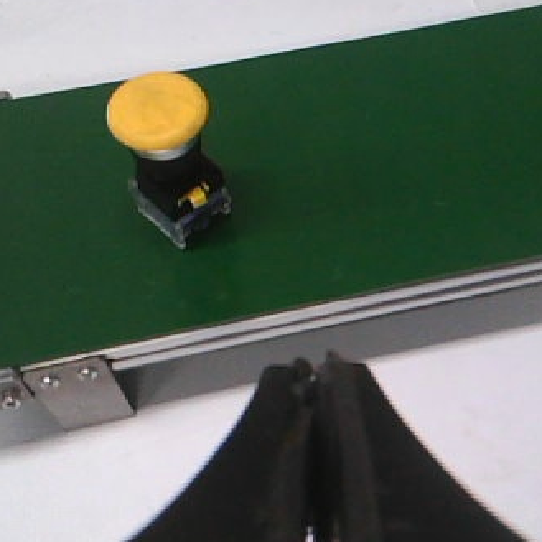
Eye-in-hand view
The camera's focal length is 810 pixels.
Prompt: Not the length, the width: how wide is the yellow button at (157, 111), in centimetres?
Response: 3.8

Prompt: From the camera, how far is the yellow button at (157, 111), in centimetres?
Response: 31.1

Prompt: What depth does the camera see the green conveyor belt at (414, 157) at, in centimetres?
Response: 38.5

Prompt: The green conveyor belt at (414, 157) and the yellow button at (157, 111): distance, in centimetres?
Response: 13.1

